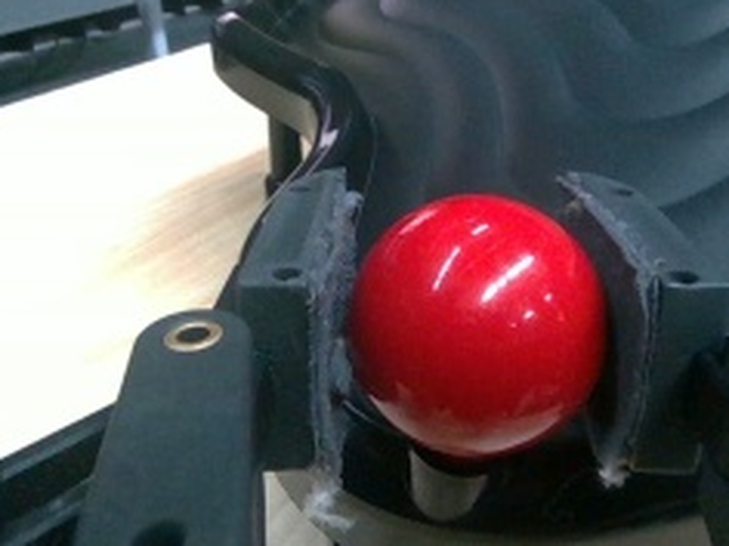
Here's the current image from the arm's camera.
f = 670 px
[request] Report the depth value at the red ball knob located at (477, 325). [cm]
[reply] Its depth is about 7.9 cm.
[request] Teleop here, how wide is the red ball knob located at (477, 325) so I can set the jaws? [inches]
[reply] It's about 1.3 in across.
